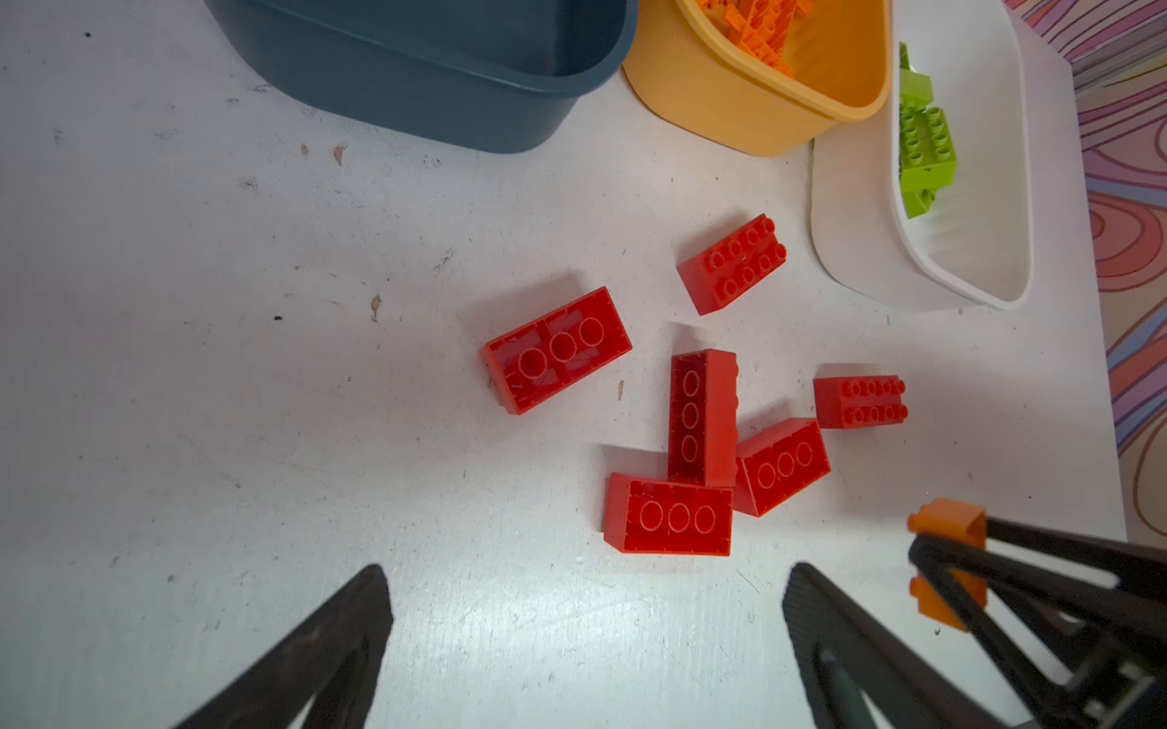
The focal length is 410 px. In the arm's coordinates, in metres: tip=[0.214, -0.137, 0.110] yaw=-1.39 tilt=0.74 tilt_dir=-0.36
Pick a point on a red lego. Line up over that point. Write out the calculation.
Red lego: at (541, 358)
Where the gripper would land: (488, 511)
Offset right in the picture: about 0.017 m
Offset up in the picture: about 0.064 m
Picture right, in the arm's axes = (cos(yaw), sin(yaw)) = (cos(-1.39), sin(-1.39)) = (0.180, -0.984)
Picture up, in the arm's axes = (-sin(yaw), cos(yaw)) = (0.984, 0.180)
Move = offset right * picture right + offset up * picture up = 0.017 * (0.180, -0.984) + 0.064 * (0.984, 0.180) = (0.066, -0.005) m
Goal = tip + move = (0.214, -0.137) + (0.066, -0.005) = (0.280, -0.142) m
Length of the move = sqrt(0.066^2 + (-0.005)^2) = 0.066 m
Lined up to begin with (within 0.02 m)? 0.066 >= 0.02, so no
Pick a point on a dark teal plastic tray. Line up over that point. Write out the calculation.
Dark teal plastic tray: at (476, 74)
Where the gripper would land: (488, 511)
Offset right in the picture: about -0.023 m
Offset up in the picture: about 0.143 m
Picture right, in the arm's axes = (cos(yaw), sin(yaw)) = (cos(-1.39), sin(-1.39)) = (0.180, -0.984)
Picture up, in the arm's axes = (-sin(yaw), cos(yaw)) = (0.984, 0.180)
Move = offset right * picture right + offset up * picture up = -0.023 * (0.180, -0.984) + 0.143 * (0.984, 0.180) = (0.137, 0.048) m
Goal = tip + move = (0.214, -0.137) + (0.137, 0.048) = (0.351, -0.089) m
Length of the move = sqrt(0.137^2 + 0.048^2) = 0.145 m
Lined up to begin with (within 0.02 m)? 0.145 >= 0.02, so no
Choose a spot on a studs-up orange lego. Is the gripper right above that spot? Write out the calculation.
Studs-up orange lego: at (954, 520)
Where the gripper would land: (488, 511)
Offset right in the picture: about 0.204 m
Offset up in the picture: about -0.008 m
Picture right, in the arm's axes = (cos(yaw), sin(yaw)) = (cos(-1.39), sin(-1.39)) = (0.180, -0.984)
Picture up, in the arm's axes = (-sin(yaw), cos(yaw)) = (0.984, 0.180)
Move = offset right * picture right + offset up * picture up = 0.204 * (0.180, -0.984) + (-0.008) * (0.984, 0.180) = (0.029, -0.202) m
Goal = tip + move = (0.214, -0.137) + (0.029, -0.202) = (0.243, -0.339) m
Length of the move = sqrt(0.029^2 + (-0.202)^2) = 0.204 m
Lined up (within 0.02 m)? 0.204 >= 0.02, so no
